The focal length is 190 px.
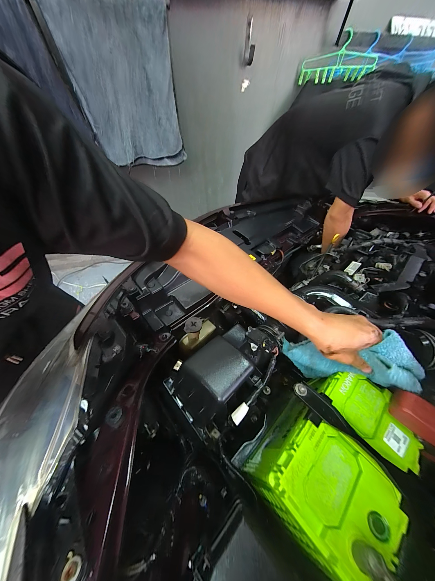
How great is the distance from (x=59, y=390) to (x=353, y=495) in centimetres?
42.7

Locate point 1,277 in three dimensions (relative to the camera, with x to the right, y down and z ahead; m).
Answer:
(-0.196, -0.011, 0.168)

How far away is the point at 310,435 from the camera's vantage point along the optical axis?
0.255 meters

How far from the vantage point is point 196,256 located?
0.853ft

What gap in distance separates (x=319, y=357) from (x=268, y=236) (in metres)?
0.530

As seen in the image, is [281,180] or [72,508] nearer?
[72,508]

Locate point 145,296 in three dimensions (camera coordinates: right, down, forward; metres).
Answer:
(-0.174, 0.015, 0.450)

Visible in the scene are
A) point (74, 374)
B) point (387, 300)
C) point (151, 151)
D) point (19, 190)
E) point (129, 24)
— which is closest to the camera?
point (19, 190)

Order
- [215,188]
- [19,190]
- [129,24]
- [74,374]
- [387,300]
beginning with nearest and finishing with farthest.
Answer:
[19,190], [74,374], [387,300], [129,24], [215,188]

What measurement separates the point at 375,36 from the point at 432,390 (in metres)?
1.747

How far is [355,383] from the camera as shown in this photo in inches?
11.97

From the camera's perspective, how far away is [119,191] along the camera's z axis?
184 mm

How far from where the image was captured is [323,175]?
73.2 centimetres

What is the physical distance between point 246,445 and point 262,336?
0.821 ft

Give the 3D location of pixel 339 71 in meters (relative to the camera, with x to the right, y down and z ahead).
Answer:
(0.711, -1.274, 1.083)

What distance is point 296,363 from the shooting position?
0.375 m

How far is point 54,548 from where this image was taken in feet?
0.594

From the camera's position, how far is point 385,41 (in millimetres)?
1037

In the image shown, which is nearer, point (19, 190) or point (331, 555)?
point (19, 190)

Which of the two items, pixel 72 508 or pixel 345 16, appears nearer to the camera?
pixel 72 508

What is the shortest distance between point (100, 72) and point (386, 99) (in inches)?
40.73

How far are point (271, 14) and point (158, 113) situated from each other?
803 millimetres

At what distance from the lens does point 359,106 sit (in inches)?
22.19
